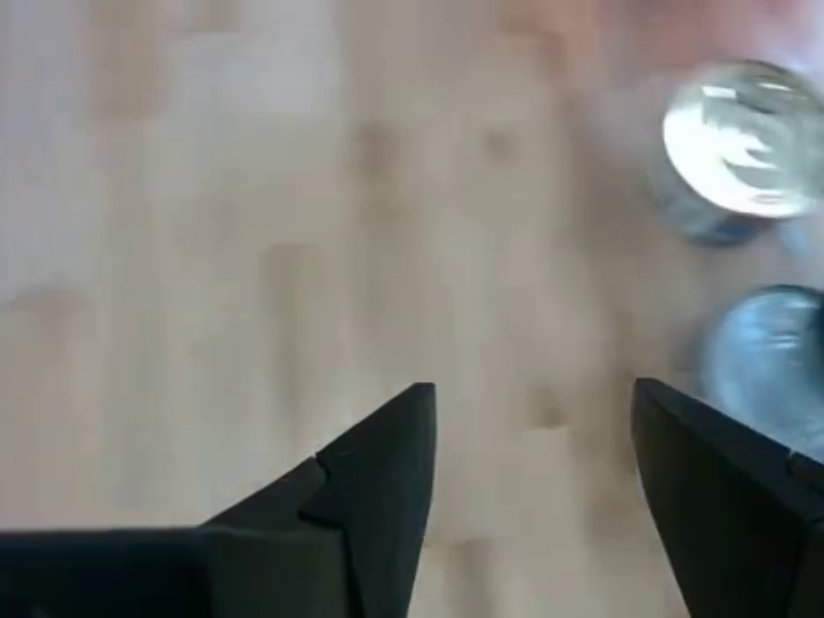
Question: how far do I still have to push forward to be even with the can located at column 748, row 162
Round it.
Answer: 18 cm.

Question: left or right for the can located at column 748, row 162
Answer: Right.

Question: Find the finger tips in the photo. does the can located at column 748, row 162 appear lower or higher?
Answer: Higher.

